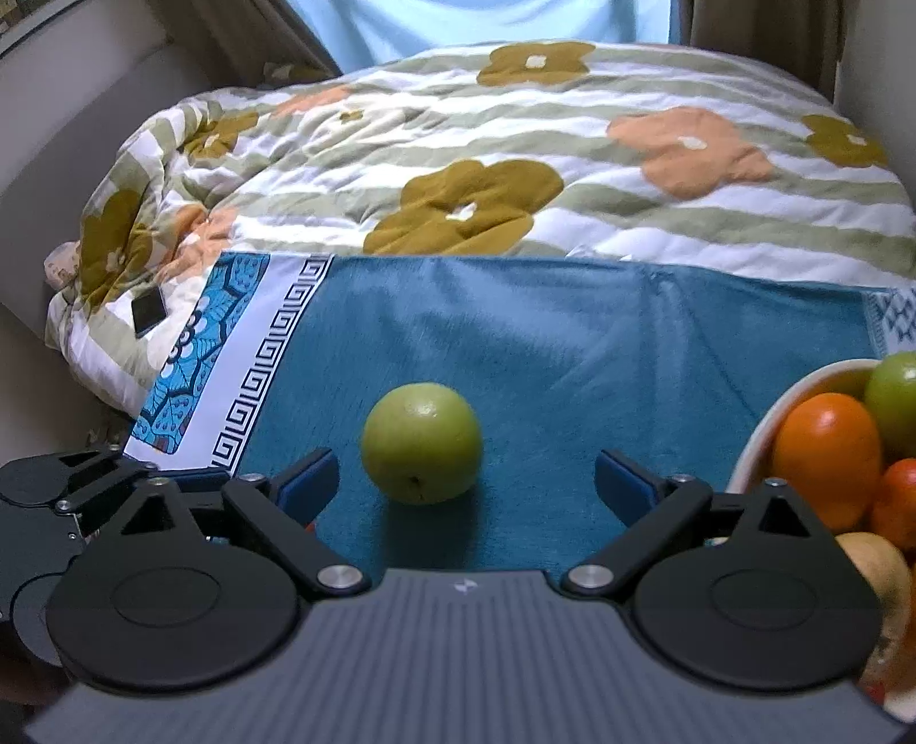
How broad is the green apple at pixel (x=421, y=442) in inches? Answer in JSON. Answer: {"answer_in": 2.1}
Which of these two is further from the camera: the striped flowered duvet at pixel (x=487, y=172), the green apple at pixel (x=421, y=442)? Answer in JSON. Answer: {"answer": "striped flowered duvet"}
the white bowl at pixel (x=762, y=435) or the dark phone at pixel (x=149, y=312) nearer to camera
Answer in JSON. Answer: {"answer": "white bowl"}
